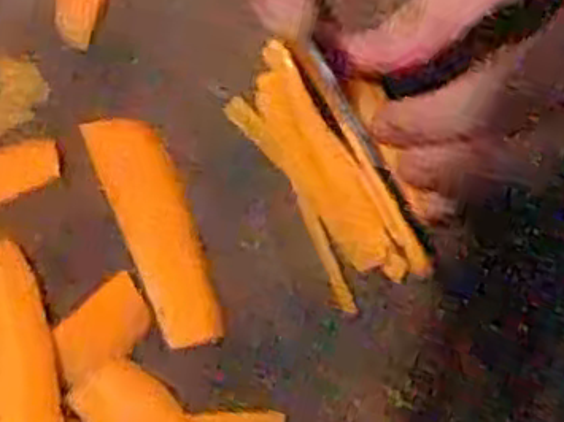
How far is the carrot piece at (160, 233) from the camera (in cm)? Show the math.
Edge pixels: (114, 118), (206, 343)
True span ≈ 7.7 cm
Span in pixels = √((206 - 114)² + (343 - 118)²) = 243 px
Focal length ≈ 1030 px
Depth = focal length · true span / span in pixels = 1030 · 7.7 / 243 = 32.6 cm
